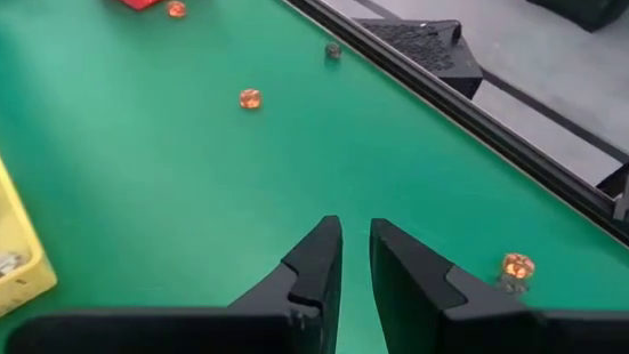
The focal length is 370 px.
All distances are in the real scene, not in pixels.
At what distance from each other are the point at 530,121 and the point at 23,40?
5.614ft

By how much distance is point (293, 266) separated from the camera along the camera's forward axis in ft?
0.241

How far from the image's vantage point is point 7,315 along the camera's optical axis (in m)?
0.278

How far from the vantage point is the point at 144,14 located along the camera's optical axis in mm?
511

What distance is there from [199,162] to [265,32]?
0.758ft

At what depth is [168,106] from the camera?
41.4 centimetres

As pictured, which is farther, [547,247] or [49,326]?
[547,247]

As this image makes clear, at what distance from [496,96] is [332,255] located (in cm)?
184.0

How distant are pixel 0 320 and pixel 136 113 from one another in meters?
0.219

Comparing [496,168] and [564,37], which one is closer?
[496,168]

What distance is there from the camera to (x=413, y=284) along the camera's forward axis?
66 millimetres

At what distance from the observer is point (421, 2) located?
219.0 cm

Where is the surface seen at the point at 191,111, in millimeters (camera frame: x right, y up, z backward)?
(-137, 73, -413)

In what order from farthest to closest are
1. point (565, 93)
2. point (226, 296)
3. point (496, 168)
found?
1. point (565, 93)
2. point (496, 168)
3. point (226, 296)

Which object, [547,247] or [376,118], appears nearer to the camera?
[547,247]

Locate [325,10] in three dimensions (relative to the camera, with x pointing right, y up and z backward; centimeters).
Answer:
(1.6, 23.7, -52.2)

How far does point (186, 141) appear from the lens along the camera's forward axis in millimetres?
388

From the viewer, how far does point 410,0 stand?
2.209 metres

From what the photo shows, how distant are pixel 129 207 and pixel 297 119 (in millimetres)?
196

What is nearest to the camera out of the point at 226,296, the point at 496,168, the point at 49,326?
the point at 49,326

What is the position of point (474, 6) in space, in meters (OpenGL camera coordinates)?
(0.962, 1.029, -2.178)

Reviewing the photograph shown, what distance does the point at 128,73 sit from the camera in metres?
0.439

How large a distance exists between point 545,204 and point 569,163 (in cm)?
131.9
